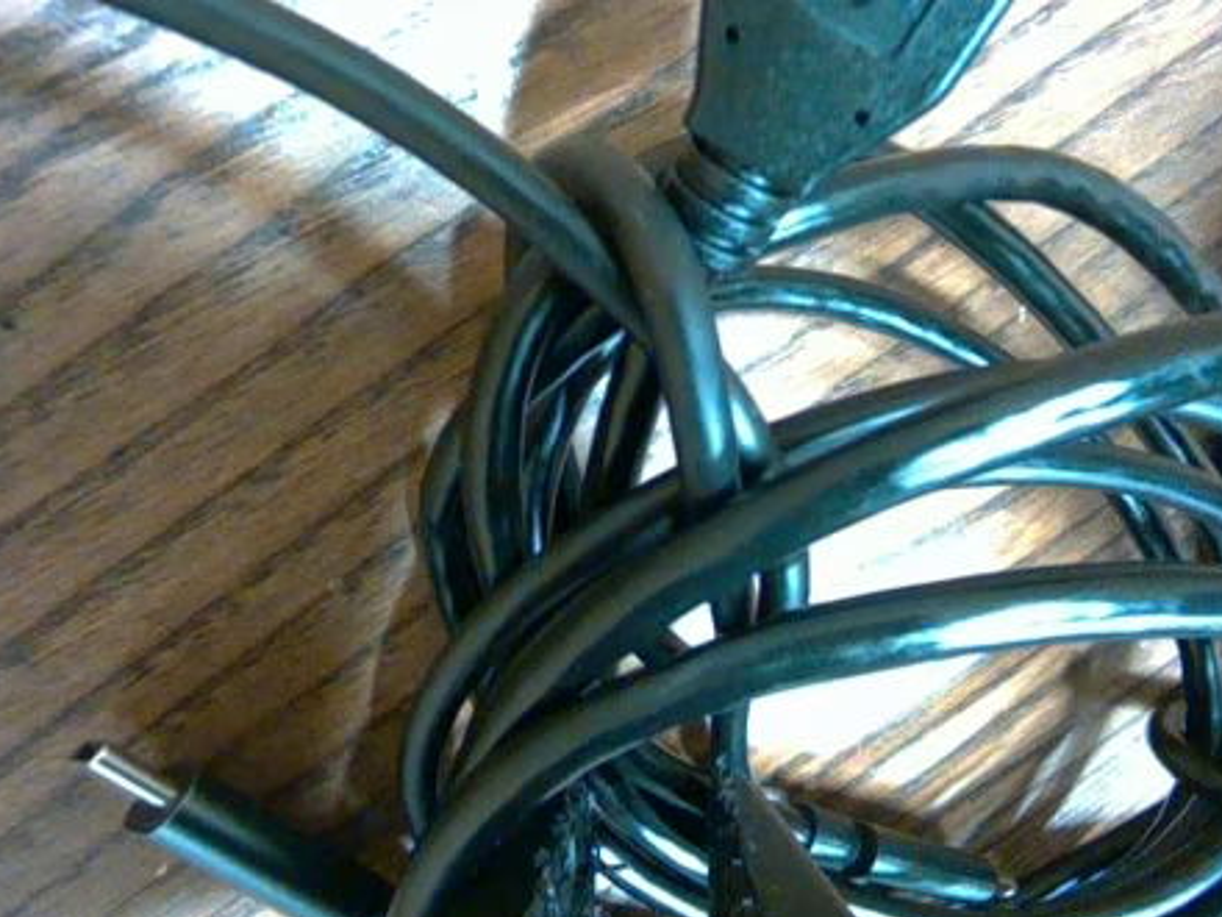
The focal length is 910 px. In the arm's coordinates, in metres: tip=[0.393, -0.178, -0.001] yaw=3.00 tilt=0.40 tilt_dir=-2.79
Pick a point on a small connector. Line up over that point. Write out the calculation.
Small connector: at (190, 815)
Spot straight below the gripper: (649, 821)
Offset right in the picture ≈ -0.044 m
Offset up in the picture ≈ 0.008 m
Picture right, in the arm's axes = (cos(yaw), sin(yaw)) = (cos(3.00), sin(3.00)) = (-0.990, 0.141)
Picture up, in the arm's axes = (-sin(yaw), cos(yaw)) = (-0.141, -0.990)
Move = offset right × picture right + offset up × picture up = -0.044 × (-0.990, 0.141) + 0.008 × (-0.141, -0.990) = (0.042, -0.014) m
New position = tip + move = (0.393, -0.178) + (0.042, -0.014) = (0.435, -0.192) m
Distance to move = √(0.042² + (-0.014)²) = 0.044 m
Already lined up (within 0.02 m)? 0.044 ≥ 0.02, so no
